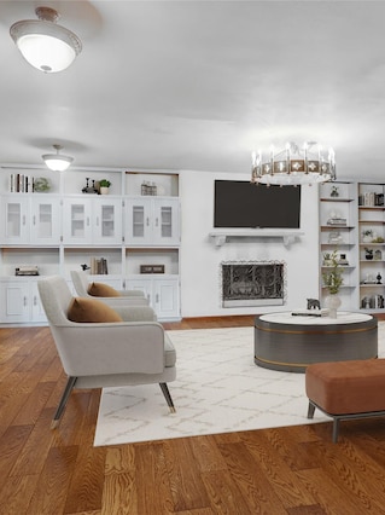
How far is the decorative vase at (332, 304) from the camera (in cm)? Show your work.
Opposite edges: (332, 293), (332, 318)
True span: about 24.9 cm
Apparent span = 318 - 293 = 25 px
Focal length: about 450 px
Depth = focal length * true span / apparent span = 450 * 24.9 / 25 = 448.2 cm
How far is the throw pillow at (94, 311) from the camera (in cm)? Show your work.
Opposite edges: (67, 316), (120, 316)
True span: about 35.9 cm
Apparent span = 120 - 67 = 53 px
Depth = focal length * true span / apparent span = 450 * 35.9 / 53 = 304.8 cm
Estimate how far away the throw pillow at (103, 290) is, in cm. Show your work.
Opposite edges: (87, 290), (119, 292)
True span: about 35.9 cm
Apparent span = sqrt((119 - 87)^2 + (292 - 290)^2) = 32 px
Depth = focal length * true span / apparent span = 450 * 35.9 / 32 = 504.8 cm
